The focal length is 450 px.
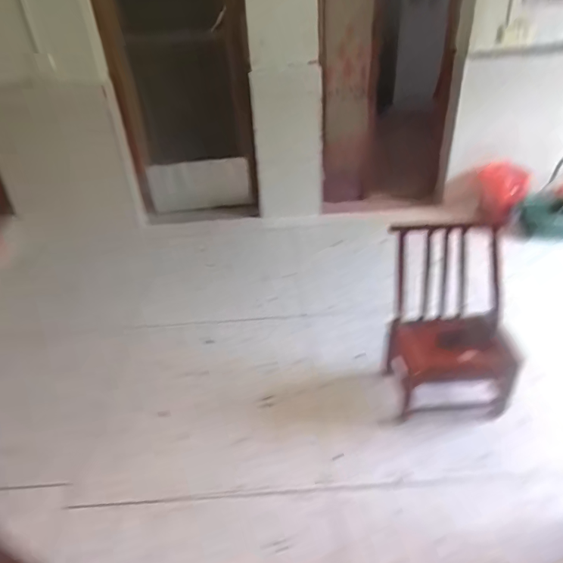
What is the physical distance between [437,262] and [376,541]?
37.58 inches

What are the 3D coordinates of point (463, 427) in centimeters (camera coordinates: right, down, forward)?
(65.2, 52.2, 160.0)

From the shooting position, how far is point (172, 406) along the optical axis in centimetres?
173.7

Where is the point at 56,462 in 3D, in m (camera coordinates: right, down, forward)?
(-0.781, 0.629, 1.550)

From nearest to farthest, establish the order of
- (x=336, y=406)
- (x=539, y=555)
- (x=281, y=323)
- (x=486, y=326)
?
(x=539, y=555) → (x=486, y=326) → (x=336, y=406) → (x=281, y=323)

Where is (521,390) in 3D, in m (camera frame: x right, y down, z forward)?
(0.907, 0.410, 1.686)

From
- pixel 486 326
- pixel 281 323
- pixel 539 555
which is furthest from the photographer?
pixel 281 323

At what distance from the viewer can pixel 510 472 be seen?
145.7 centimetres

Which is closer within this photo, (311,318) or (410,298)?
(410,298)

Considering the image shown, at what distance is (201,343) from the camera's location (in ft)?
6.966

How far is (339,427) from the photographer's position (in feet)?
5.349

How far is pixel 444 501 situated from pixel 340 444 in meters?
0.366

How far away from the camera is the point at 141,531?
1.368 meters

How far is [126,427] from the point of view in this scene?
1690 millimetres

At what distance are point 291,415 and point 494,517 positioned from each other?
723 millimetres

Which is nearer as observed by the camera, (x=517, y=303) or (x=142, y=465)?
(x=142, y=465)

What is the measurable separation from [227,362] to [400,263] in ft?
2.815

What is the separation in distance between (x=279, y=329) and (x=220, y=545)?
1023 millimetres

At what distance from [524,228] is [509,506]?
65.65 inches

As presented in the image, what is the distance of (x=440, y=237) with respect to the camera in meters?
1.590

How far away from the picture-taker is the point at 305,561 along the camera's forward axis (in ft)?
4.183

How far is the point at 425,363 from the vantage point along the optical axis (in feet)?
5.033
